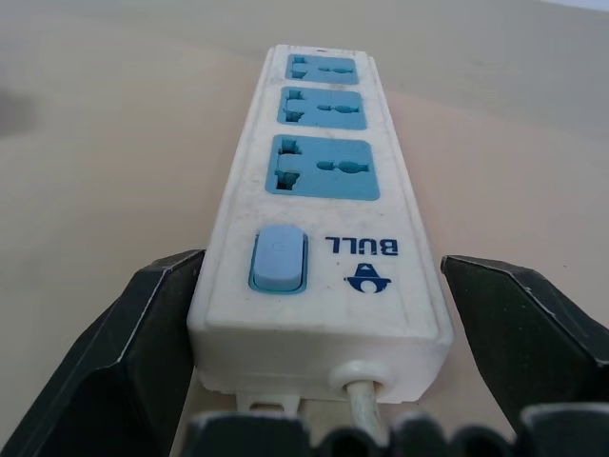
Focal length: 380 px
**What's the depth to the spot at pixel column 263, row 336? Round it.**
The camera is 8 cm from the spot at pixel column 263, row 336.

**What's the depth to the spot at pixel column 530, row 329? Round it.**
The camera is 7 cm from the spot at pixel column 530, row 329.

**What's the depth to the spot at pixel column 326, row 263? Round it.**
The camera is 9 cm from the spot at pixel column 326, row 263.

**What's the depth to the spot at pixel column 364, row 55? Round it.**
The camera is 19 cm from the spot at pixel column 364, row 55.

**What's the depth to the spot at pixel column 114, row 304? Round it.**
The camera is 7 cm from the spot at pixel column 114, row 304.

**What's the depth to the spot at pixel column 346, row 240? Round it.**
The camera is 9 cm from the spot at pixel column 346, row 240.

